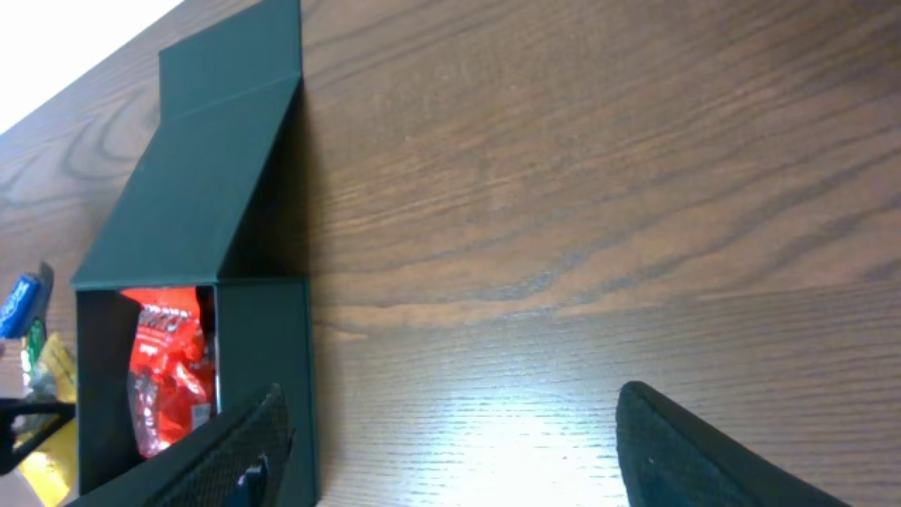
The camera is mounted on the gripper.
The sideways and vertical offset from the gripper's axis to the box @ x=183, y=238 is 7.7 inches left and 2.3 inches down.
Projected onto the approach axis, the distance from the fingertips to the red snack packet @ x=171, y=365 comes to 8.9 inches.
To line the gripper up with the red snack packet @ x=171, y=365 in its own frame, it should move 9.0 inches left and 6.6 inches down.
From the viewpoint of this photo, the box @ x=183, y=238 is 13.1 inches away.
